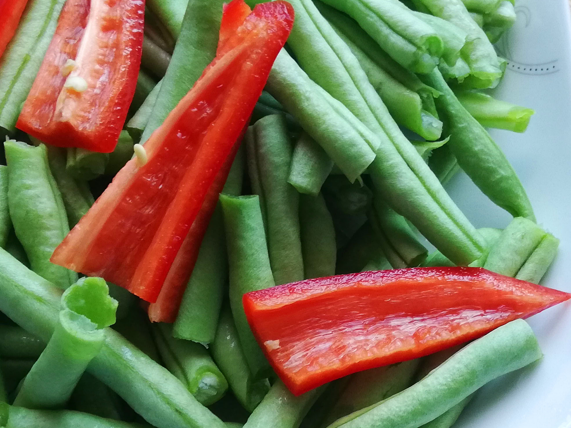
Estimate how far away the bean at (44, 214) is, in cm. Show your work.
Opposite edges: (21, 142), (64, 290)
Real size ≈ 3.4 cm
Size in the image = √((64 − 21)² + (290 − 142)²) = 154 px
Focal length ≈ 1010 px
Distance from the camera = focal length × real size ÷ size in the image = 1010 × 3.4 ÷ 154 = 22.3 cm
